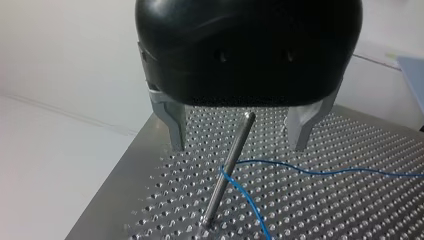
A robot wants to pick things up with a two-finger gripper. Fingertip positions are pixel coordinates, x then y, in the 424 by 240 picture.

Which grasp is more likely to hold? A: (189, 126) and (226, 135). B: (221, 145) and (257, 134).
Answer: B

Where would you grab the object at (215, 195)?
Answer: [[230, 132], [247, 146]]

